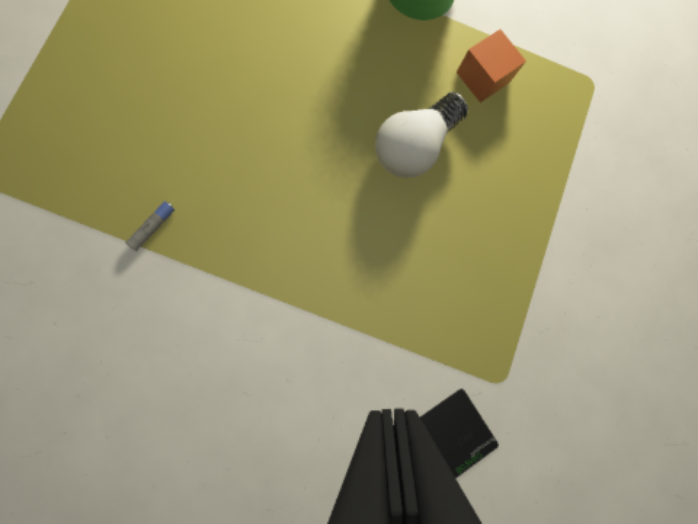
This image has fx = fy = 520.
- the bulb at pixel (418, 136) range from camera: 39.4 cm
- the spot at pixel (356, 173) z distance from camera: 43.9 cm
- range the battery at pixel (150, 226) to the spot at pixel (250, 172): 9.0 cm
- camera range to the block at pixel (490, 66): 42.9 cm
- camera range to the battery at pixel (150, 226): 40.4 cm
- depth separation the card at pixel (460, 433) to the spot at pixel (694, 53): 8.6 cm
